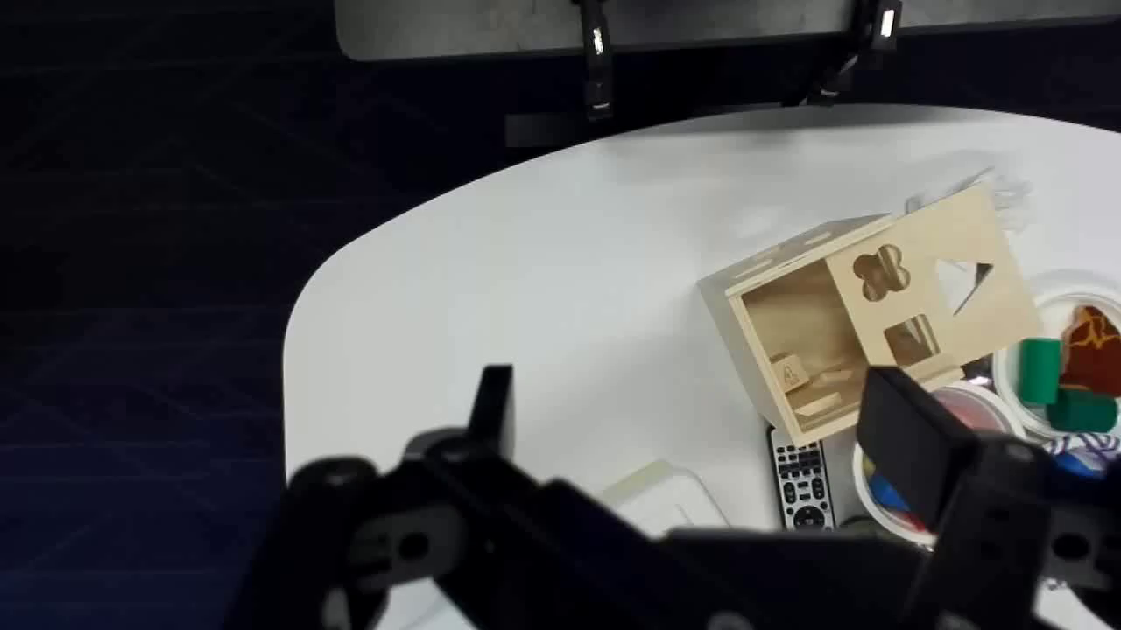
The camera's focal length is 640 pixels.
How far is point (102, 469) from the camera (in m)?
1.615
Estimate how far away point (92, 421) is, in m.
1.601
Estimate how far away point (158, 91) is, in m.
1.490
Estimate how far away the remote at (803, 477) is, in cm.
60.2
